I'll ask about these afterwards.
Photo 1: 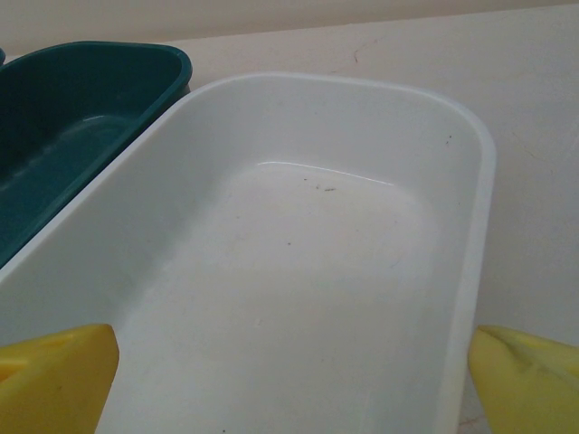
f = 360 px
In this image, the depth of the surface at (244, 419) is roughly 0.147 m.
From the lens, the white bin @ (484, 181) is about 0.133 m away.
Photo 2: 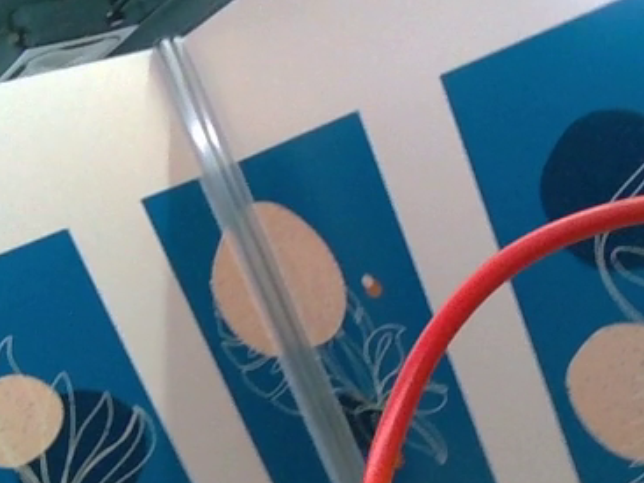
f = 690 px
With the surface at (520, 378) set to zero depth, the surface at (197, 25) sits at 0.170 m.
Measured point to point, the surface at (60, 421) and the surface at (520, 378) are 0.550 m apart.
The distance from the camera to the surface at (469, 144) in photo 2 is 0.741 m.
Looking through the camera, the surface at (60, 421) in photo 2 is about 0.824 m away.
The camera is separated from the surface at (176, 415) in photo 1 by 0.151 m.
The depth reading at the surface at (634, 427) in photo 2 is 0.719 m.
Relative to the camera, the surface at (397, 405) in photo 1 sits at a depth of 0.142 m.
